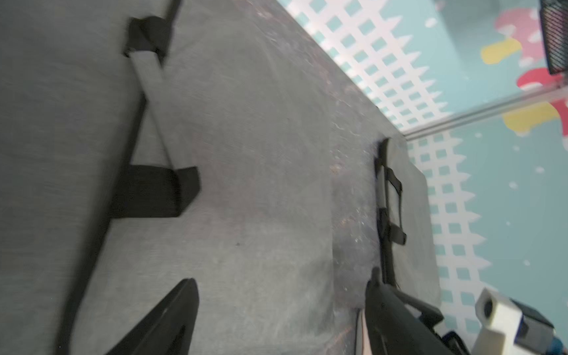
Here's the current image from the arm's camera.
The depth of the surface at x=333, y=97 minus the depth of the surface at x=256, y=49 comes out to 21.7 centimetres.
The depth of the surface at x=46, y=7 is 16.0 centimetres.
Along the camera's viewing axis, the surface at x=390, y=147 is 63.2 centimetres out.
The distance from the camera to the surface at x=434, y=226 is 74.7 centimetres.
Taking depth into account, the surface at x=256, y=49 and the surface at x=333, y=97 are 26.8 centimetres apart.
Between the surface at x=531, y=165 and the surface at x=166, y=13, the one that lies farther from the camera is the surface at x=531, y=165.
